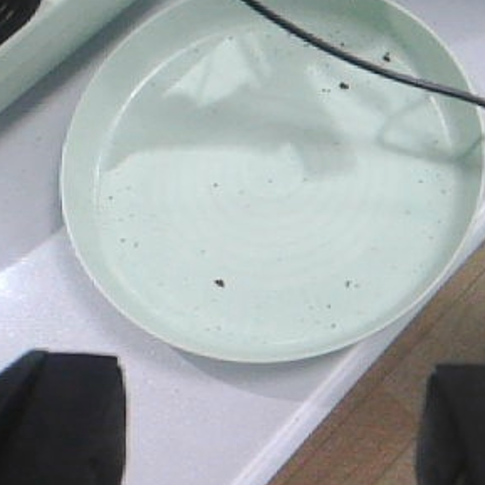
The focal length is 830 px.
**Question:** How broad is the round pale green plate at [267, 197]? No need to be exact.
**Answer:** 18 centimeters

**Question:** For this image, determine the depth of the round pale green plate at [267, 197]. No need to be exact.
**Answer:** 37 centimeters

